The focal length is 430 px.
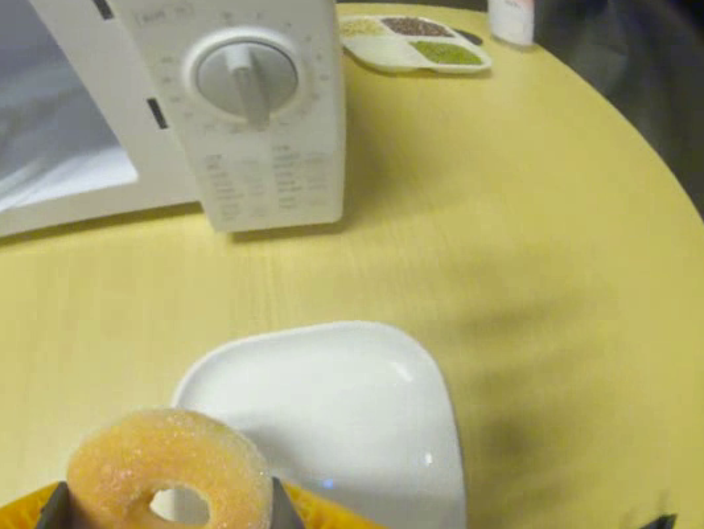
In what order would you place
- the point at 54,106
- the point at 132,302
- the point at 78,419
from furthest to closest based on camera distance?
the point at 54,106 > the point at 132,302 > the point at 78,419

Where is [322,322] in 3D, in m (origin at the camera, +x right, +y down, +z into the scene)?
(-0.017, 0.037, 0.246)

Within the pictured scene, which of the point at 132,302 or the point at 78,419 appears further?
the point at 132,302

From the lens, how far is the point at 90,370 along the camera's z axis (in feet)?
0.699

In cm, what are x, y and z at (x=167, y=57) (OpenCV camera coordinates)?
(-6.3, -9.8, 14.4)

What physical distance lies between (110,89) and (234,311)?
16.0 cm

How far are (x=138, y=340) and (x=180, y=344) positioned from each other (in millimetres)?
28

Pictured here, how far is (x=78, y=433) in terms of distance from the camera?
0.190m

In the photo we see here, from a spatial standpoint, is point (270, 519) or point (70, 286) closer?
point (270, 519)

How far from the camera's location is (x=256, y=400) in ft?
0.704

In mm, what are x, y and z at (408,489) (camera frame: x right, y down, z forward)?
(41, 125, 194)

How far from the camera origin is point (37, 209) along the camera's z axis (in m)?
0.237

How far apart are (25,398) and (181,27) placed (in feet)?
0.845

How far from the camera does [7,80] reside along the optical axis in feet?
1.048

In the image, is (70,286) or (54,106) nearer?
(70,286)

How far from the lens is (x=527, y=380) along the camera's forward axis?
0.236 meters

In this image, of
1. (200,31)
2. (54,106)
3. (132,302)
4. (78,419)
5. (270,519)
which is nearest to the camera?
(270,519)

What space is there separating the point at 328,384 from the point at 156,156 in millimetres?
178

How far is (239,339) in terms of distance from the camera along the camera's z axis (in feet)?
0.742

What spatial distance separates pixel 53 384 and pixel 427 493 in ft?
0.774

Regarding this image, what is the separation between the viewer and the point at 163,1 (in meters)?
0.120

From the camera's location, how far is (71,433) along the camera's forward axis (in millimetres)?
189

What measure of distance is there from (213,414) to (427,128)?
305mm
